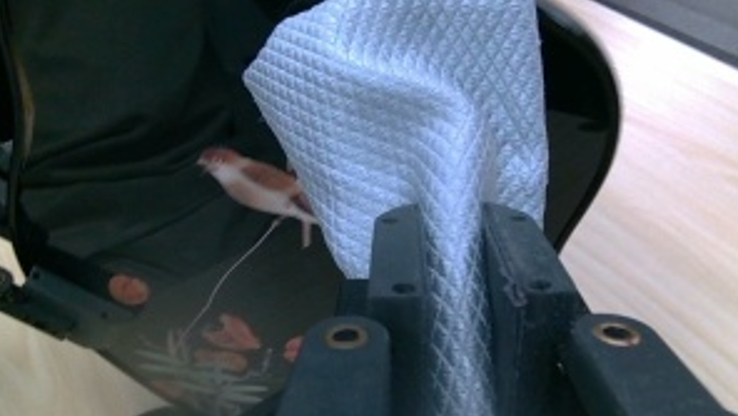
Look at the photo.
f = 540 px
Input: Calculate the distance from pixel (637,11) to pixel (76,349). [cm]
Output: approximately 169.9 cm
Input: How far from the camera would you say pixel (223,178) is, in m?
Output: approximately 0.164 m
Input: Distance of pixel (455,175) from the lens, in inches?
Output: approximately 4.0 in
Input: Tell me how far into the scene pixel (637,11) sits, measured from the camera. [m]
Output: approximately 1.555 m
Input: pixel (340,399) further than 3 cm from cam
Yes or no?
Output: yes
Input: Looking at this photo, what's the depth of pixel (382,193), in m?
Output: approximately 0.118 m
